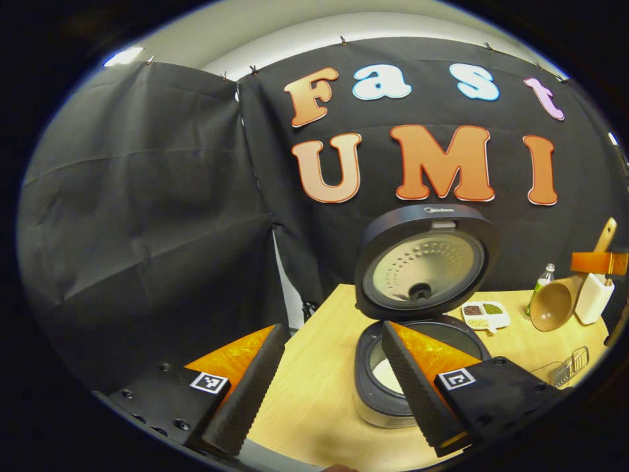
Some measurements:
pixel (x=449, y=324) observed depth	30.4 centimetres
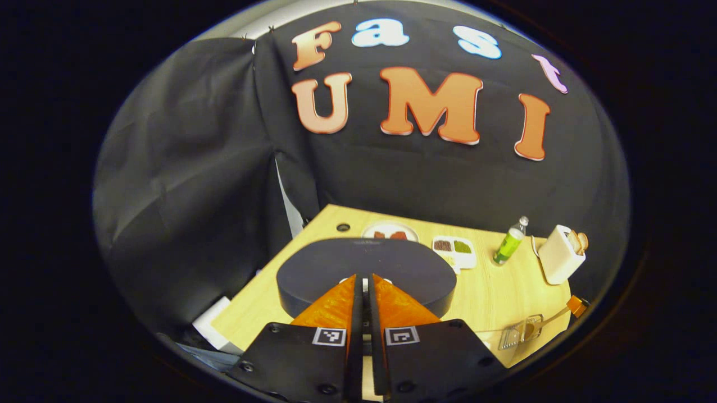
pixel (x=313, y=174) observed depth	103.6 centimetres
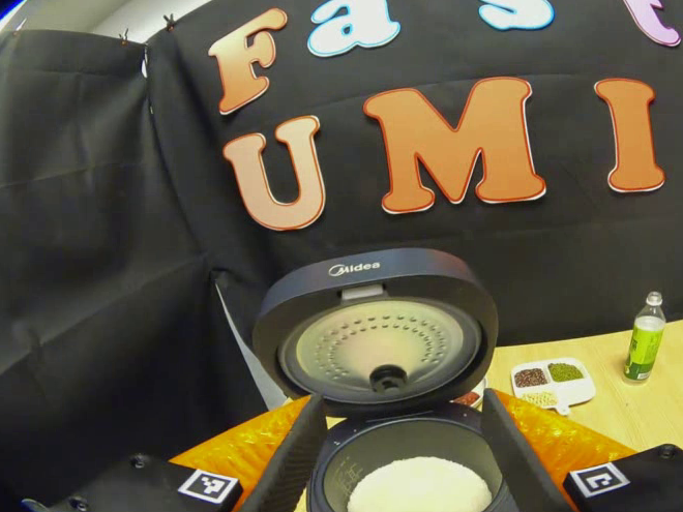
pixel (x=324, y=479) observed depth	28.7 centimetres
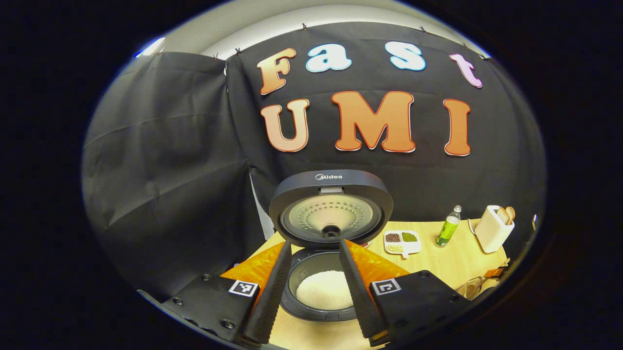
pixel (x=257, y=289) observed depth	6.1 centimetres
